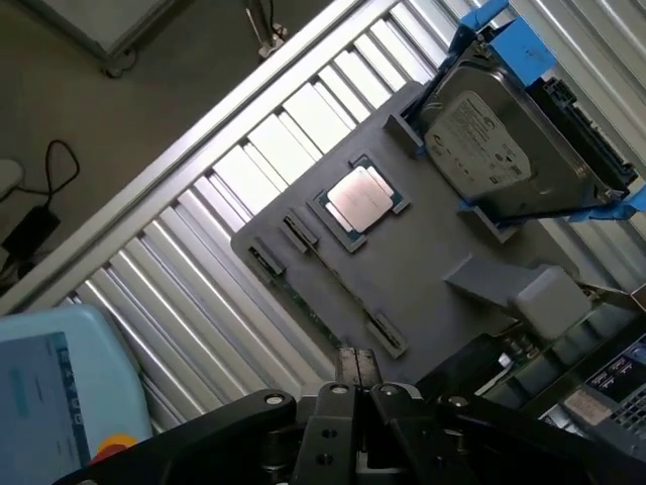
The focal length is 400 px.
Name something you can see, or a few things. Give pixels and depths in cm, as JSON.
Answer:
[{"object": "grey fixture tray", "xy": [424, 268], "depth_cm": 33.0}, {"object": "ram", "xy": [310, 311], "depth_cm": 33.3}]

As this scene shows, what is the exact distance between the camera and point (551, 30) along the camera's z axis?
33.0 centimetres

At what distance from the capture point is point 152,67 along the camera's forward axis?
1.176 metres

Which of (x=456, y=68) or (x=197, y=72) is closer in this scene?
(x=456, y=68)

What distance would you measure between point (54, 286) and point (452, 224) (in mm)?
349

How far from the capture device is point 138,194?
0.340 m

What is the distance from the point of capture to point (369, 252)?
0.330 meters

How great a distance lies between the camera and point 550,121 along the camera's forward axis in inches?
7.10

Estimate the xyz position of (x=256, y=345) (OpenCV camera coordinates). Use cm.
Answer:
(-5.6, 8.5, 34.4)

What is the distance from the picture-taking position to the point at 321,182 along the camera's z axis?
0.330 m

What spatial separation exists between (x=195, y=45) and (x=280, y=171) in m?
1.044

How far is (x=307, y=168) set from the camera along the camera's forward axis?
336 millimetres

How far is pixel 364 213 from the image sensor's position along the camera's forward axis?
316mm

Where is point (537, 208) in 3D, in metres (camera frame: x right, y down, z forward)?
(0.130, -0.023, 0.238)

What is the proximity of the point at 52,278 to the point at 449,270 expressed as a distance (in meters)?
0.345

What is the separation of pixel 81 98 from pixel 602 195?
1388 mm

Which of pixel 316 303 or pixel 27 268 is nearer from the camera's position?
pixel 316 303

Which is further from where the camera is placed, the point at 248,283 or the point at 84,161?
the point at 84,161
